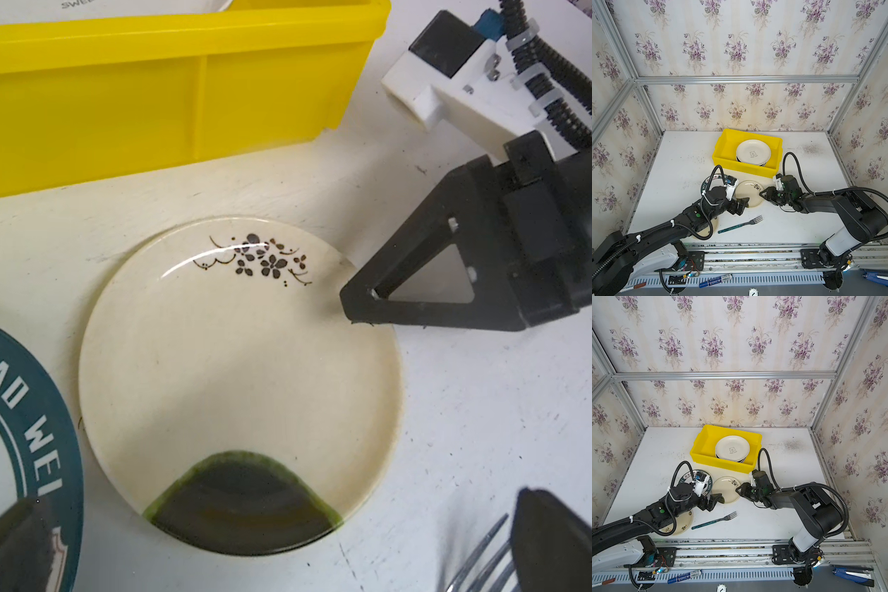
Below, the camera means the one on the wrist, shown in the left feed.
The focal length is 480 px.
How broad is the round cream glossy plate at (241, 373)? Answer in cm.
14.9
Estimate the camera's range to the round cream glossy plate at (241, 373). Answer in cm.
23.5
